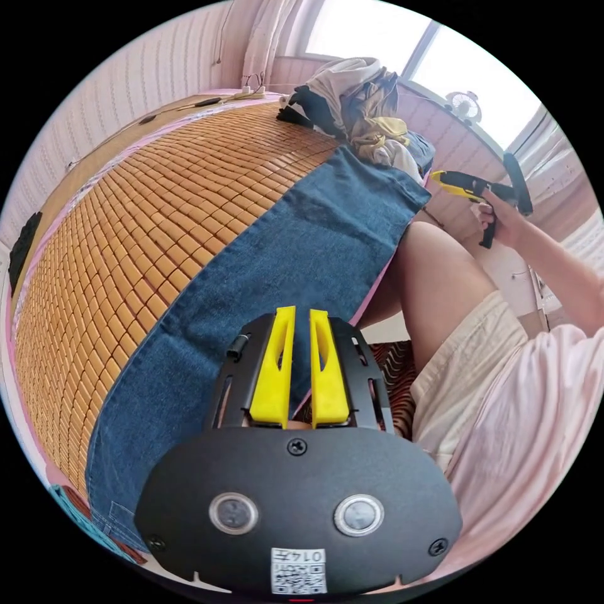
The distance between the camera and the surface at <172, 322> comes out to 20.3 cm.
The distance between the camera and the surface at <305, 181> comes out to 30.4 cm.
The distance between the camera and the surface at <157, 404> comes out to 16.5 cm.
